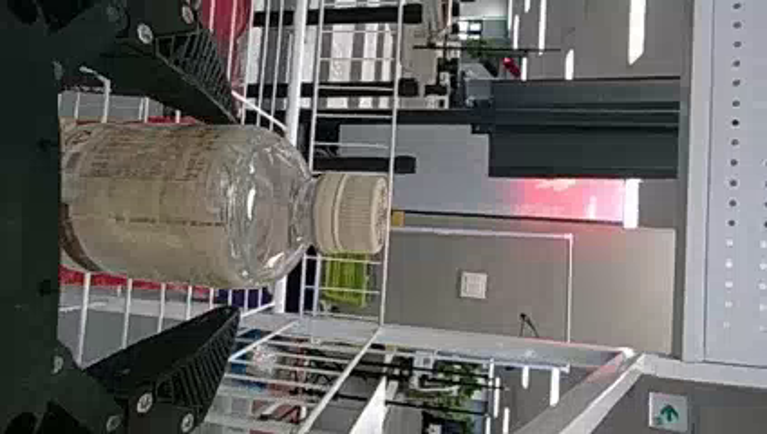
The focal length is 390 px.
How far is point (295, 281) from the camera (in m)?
1.544
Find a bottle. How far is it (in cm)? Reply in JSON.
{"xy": [181, 203], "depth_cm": 12.7}
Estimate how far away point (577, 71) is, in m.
5.051
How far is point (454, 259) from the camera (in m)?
1.945
